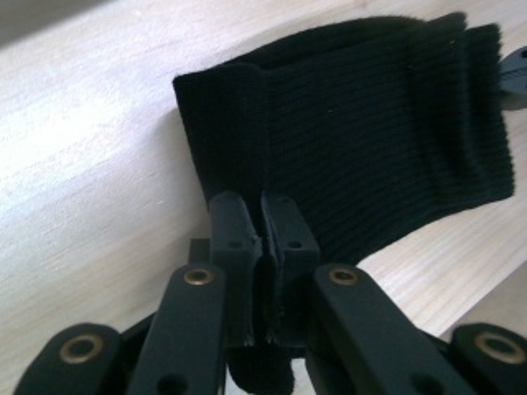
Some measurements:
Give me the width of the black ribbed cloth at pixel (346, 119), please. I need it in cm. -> 7.3 cm
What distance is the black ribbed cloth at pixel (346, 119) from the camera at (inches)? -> 4.3 in
